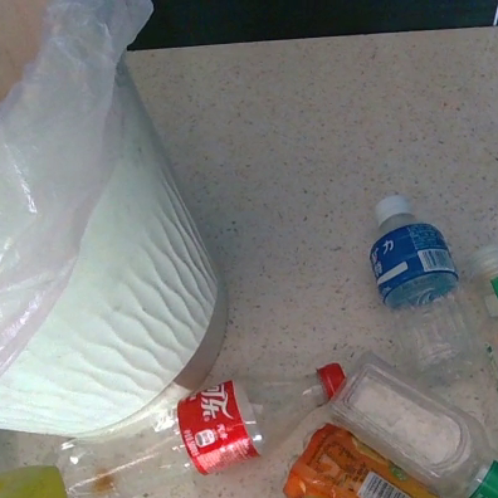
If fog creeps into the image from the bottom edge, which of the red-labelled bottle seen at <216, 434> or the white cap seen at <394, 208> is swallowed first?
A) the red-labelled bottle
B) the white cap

A) the red-labelled bottle

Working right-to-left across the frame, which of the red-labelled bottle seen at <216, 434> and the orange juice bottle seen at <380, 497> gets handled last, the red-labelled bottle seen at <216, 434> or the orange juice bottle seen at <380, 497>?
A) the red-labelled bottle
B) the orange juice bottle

A) the red-labelled bottle

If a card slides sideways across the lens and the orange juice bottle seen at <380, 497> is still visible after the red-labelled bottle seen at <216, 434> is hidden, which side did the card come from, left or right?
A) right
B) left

B) left

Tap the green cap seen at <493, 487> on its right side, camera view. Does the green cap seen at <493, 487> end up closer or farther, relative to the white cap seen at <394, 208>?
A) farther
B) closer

B) closer

